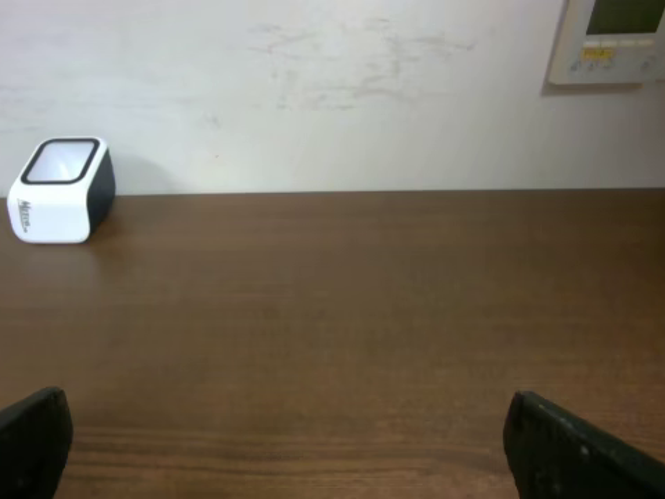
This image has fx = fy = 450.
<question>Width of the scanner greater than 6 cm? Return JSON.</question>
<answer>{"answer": true}</answer>
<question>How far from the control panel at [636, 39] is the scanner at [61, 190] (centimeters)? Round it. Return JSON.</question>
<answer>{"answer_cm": 70}</answer>
